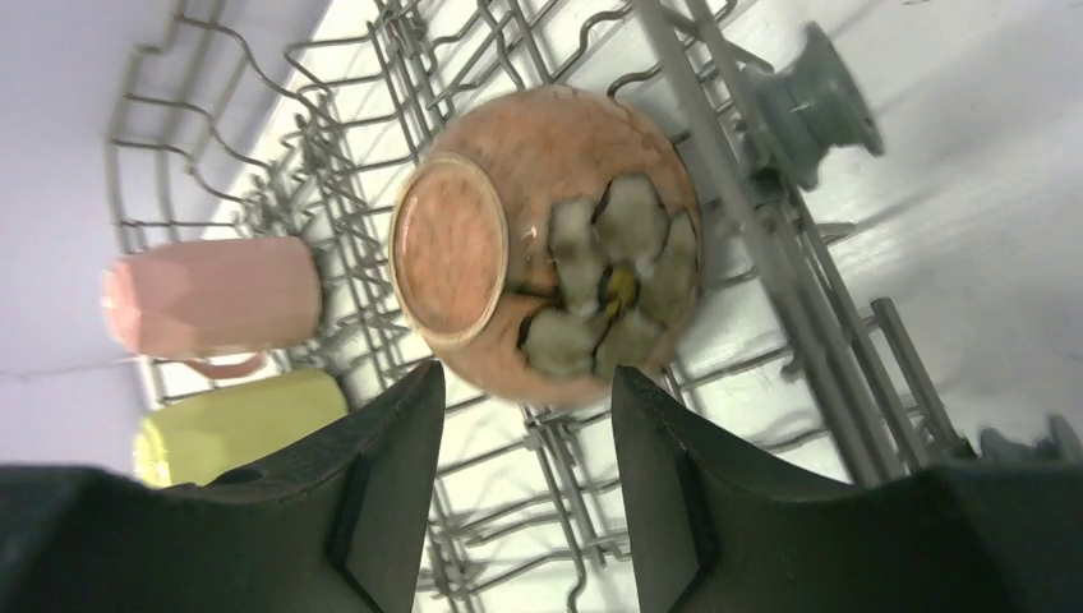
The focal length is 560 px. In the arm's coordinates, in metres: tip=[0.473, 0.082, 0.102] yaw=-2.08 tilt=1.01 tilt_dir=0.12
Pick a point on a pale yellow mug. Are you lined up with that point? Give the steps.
Pale yellow mug: at (243, 423)
Going straight down, the gripper lands at: (652, 341)
Error right in the picture ≈ -0.256 m
Error up in the picture ≈ -0.077 m
Picture right, in the arm's axes = (cos(yaw), sin(yaw)) = (cos(-2.08), sin(-2.08)) = (-0.487, -0.873)
Picture up, in the arm's axes = (-sin(yaw), cos(yaw)) = (0.873, -0.487)
Move = error right * picture right + error up * picture up = -0.256 * (-0.487, -0.873) + (-0.077) * (0.873, -0.487) = (0.057, 0.261) m
Goal = tip + move = (0.473, 0.082) + (0.057, 0.261) = (0.530, 0.343) m
Distance to move = sqrt(0.057^2 + 0.261^2) = 0.267 m
Lined up (within 0.02 m)? 0.267 >= 0.02, so no
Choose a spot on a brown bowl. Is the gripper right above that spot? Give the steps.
Brown bowl: at (549, 254)
Going straight down, the gripper lands at: (652, 341)
Error right in the picture ≈ -0.016 m
Error up in the picture ≈ 0.031 m
Picture right, in the arm's axes = (cos(yaw), sin(yaw)) = (cos(-2.08), sin(-2.08)) = (-0.487, -0.873)
Picture up, in the arm's axes = (-sin(yaw), cos(yaw)) = (0.873, -0.487)
Move = error right * picture right + error up * picture up = -0.016 * (-0.487, -0.873) + 0.031 * (0.873, -0.487) = (0.035, -0.001) m
Goal = tip + move = (0.473, 0.082) + (0.035, -0.001) = (0.508, 0.081) m
Distance to move = sqrt(0.035^2 + (-0.001)^2) = 0.035 m
Lined up (within 0.02 m)? 0.035 >= 0.02, so no
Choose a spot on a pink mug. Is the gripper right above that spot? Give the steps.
Pink mug: at (211, 300)
Going straight down, the gripper lands at: (652, 341)
Error right in the picture ≈ -0.282 m
Error up in the picture ≈ -0.002 m
Picture right, in the arm's axes = (cos(yaw), sin(yaw)) = (cos(-2.08), sin(-2.08)) = (-0.487, -0.873)
Picture up, in the arm's axes = (-sin(yaw), cos(yaw)) = (0.873, -0.487)
Move = error right * picture right + error up * picture up = -0.282 * (-0.487, -0.873) + (-0.002) * (0.873, -0.487) = (0.136, 0.247) m
Goal = tip + move = (0.473, 0.082) + (0.136, 0.247) = (0.609, 0.329) m
Distance to move = sqrt(0.136^2 + 0.247^2) = 0.282 m
Lined up (within 0.02 m)? 0.282 >= 0.02, so no
